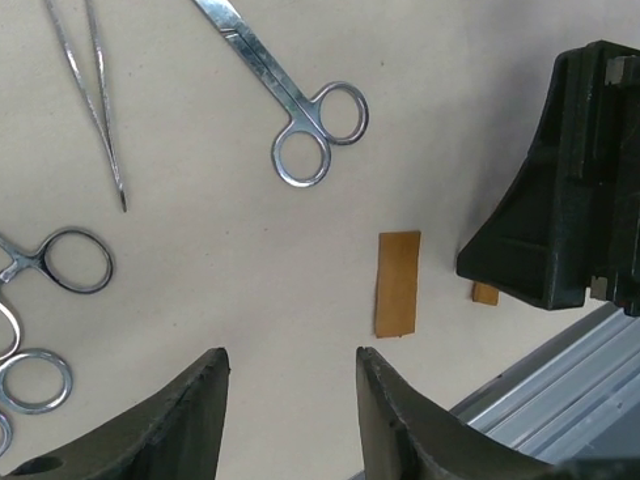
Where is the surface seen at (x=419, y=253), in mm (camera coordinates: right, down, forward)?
(52, 7, 269)

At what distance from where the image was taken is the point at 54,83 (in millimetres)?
186

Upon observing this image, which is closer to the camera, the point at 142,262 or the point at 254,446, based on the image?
the point at 142,262

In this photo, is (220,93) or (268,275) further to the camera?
(268,275)

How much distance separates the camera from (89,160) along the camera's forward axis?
0.196 meters

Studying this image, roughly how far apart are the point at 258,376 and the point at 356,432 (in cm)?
7.2

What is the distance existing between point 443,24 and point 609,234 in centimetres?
12.4

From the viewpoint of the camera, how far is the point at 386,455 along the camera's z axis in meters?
0.088

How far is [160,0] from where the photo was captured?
0.195 meters

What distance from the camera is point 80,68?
0.189 meters

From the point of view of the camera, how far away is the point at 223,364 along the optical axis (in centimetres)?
13.7

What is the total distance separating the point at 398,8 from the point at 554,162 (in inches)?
3.86

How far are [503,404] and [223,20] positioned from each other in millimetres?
276

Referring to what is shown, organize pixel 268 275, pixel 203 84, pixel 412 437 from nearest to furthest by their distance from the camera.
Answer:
1. pixel 412 437
2. pixel 203 84
3. pixel 268 275

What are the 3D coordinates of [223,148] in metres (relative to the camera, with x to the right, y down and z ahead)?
(-0.041, -0.038, 0.216)

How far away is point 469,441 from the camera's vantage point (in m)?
0.080

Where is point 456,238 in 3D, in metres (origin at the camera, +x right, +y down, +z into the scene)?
(0.074, 0.000, 0.277)

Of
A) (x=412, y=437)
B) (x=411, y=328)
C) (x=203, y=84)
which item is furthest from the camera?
(x=411, y=328)

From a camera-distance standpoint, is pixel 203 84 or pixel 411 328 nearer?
pixel 203 84

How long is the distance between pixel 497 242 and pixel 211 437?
17.8 cm

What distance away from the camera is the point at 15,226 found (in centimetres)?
19.0

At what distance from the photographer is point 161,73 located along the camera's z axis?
20.0 centimetres

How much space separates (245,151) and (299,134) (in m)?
0.026
